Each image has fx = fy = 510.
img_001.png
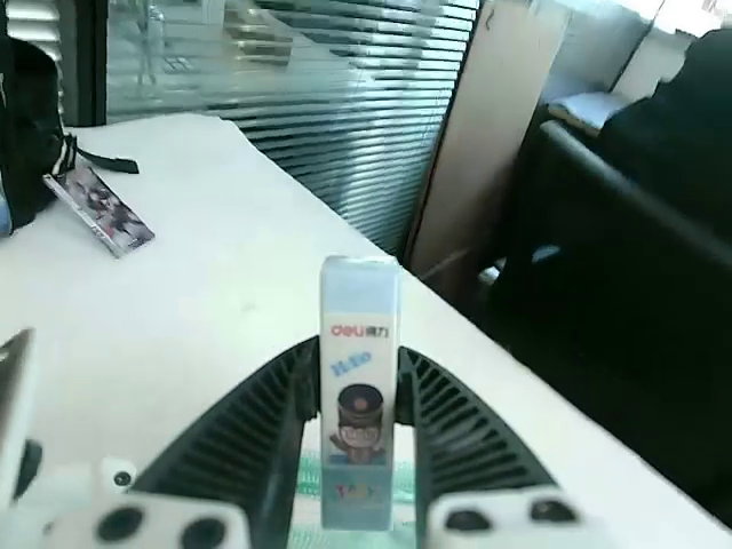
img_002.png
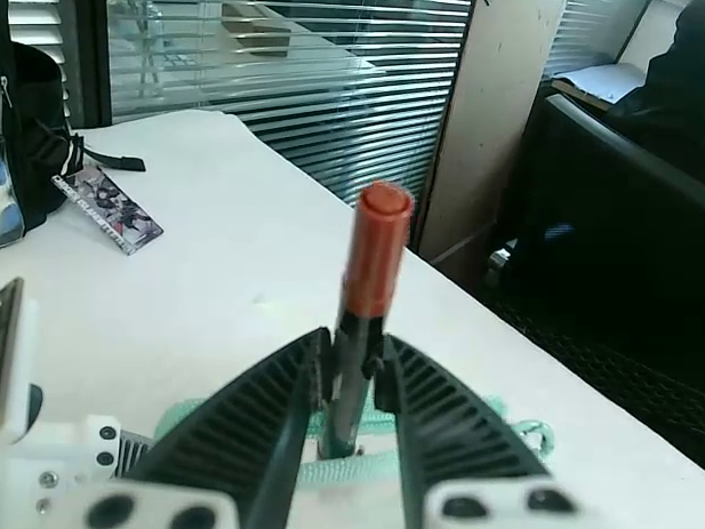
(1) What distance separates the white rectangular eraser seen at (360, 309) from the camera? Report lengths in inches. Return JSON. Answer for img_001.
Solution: {"value_in": 4.8}
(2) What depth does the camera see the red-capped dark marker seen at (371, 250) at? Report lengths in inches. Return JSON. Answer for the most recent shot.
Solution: {"value_in": 4.5}
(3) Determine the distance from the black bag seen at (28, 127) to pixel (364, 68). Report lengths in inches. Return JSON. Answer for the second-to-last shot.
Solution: {"value_in": 27.8}
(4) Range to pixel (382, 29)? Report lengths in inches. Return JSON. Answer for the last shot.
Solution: {"value_in": 40.0}
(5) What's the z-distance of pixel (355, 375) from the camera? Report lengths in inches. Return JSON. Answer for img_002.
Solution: {"value_in": 5.3}
